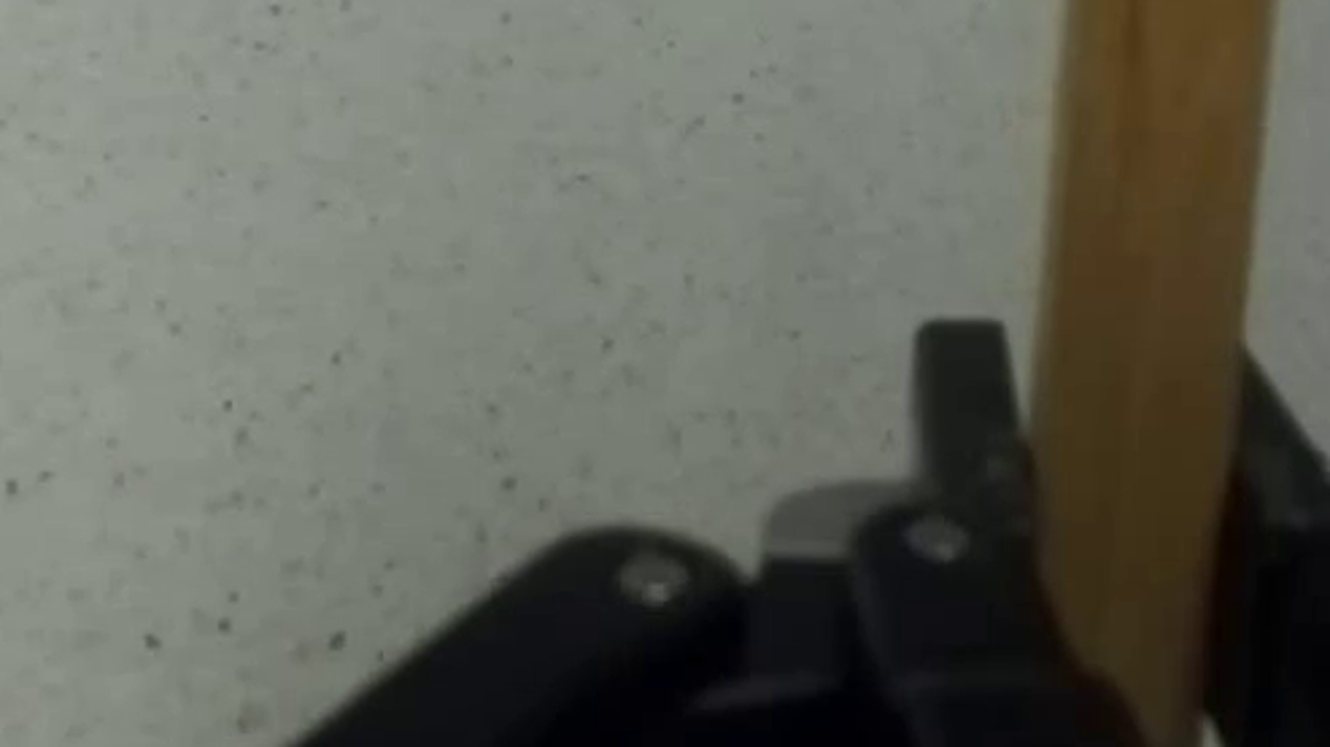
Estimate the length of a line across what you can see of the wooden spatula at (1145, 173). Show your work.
Real span ≈ 1.4 cm
Edges: (1051, 165), (1257, 183)
Span in pixels = √((1257 - 1051)² + (183 - 165)²) = 207 px
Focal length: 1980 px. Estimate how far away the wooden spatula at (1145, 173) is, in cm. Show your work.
Distance from the camera = focal length · real span / span in pixels = 1980 · 1.4 / 207 = 13.4 cm
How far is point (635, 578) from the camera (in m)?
0.12
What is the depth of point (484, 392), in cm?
32.3
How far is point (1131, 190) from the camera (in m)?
0.13
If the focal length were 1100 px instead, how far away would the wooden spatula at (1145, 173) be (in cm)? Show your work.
Distance from the camera = focal length · real span / span in pixels = 1100 · 1.4 / 207 = 7.4 cm
